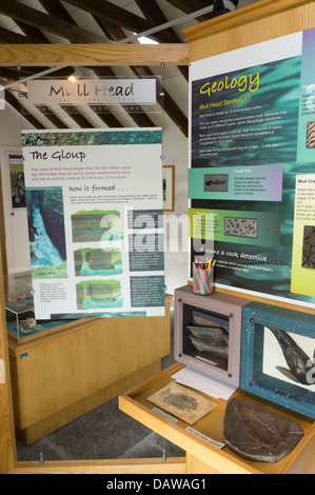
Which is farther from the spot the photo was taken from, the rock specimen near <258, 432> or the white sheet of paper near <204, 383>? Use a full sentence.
Of the pair the rock specimen near <258, 432> and the white sheet of paper near <204, 383>, the one farther out is the white sheet of paper.

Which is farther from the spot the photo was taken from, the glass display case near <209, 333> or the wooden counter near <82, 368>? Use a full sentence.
Of the pair the glass display case near <209, 333> and the wooden counter near <82, 368>, the one farther out is the wooden counter.

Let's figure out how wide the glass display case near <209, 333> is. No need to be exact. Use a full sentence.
The glass display case near <209, 333> is approximately 28 cm in width.

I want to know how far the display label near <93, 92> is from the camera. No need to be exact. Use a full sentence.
From where the picture was taken, the display label near <93, 92> is about 216 cm away.

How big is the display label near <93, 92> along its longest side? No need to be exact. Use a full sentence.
The length of the display label near <93, 92> is about 54 cm.

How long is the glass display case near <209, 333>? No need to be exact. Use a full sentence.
The estimate for the length of the glass display case near <209, 333> is 44 cm.

